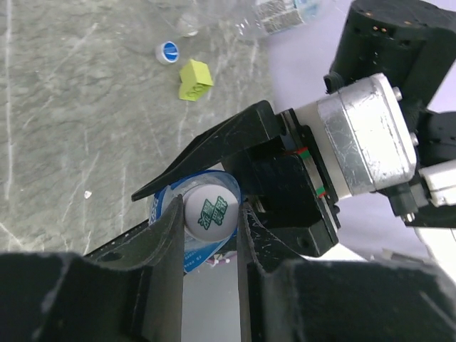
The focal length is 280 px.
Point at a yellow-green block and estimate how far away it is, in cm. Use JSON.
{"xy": [194, 77], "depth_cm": 40.3}
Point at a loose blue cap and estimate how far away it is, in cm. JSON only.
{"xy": [167, 52], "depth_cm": 39.3}
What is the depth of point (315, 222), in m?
0.158
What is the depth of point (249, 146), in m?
0.159
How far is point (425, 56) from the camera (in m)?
0.161
